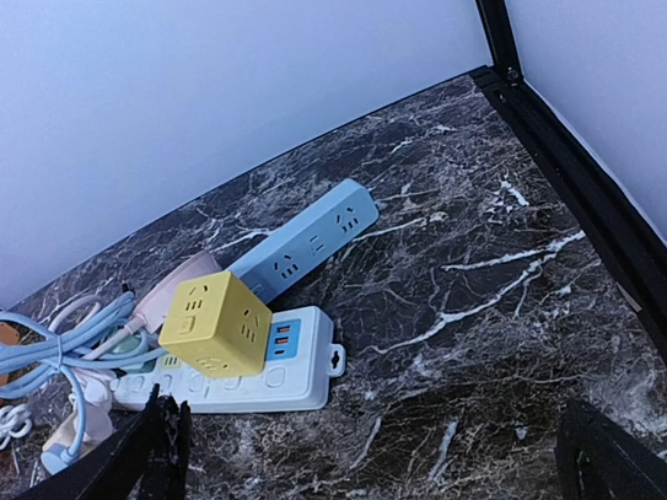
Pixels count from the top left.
the white power strip socket at (291, 381) left/right of gripper - Left.
the yellow cube plug at (211, 323) along-axis distance ahead of gripper - 147 millimetres.
range to the white power strip socket at (291, 381) - 282 millimetres.
the light blue strip at (308, 240) distance along gripper axis - 263 millimetres.
the light blue strip at (308, 240) left-right relation to gripper - Left.
